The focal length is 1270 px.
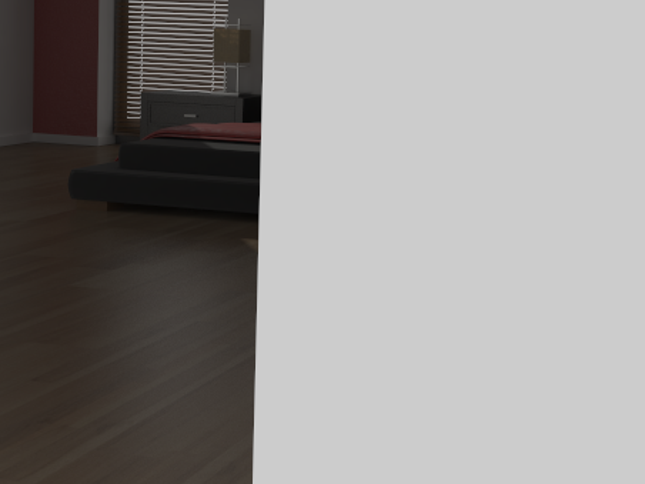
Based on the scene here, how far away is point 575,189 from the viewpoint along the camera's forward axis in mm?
1384

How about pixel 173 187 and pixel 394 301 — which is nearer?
pixel 394 301

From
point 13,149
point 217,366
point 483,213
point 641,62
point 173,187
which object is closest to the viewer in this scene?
point 641,62

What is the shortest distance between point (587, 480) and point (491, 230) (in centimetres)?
30

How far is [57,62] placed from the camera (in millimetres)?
8943

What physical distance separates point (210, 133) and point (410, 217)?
16.3ft

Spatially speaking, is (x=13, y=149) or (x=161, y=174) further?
(x=13, y=149)

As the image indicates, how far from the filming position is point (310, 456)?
1549 mm

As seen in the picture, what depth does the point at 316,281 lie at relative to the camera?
151cm

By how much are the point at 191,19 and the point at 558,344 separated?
7.65 meters

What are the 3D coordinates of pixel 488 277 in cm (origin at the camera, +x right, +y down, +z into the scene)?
(19, 4, 144)

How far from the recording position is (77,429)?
9.72 feet

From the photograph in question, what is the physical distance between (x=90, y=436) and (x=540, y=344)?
1694mm

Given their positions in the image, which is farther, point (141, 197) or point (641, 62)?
point (141, 197)

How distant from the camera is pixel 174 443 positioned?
2868 millimetres

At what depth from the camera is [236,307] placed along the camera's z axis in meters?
4.15

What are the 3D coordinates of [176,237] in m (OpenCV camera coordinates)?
(-0.60, -0.02, 5.41)

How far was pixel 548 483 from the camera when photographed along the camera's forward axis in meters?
1.45

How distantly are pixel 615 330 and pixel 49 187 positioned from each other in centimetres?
571

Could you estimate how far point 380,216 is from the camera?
1.47 m

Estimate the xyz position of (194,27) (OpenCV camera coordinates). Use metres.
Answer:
(-0.87, -1.47, 8.73)

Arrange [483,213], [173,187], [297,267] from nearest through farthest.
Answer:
[483,213], [297,267], [173,187]

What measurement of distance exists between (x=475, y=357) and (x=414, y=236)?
0.16 metres
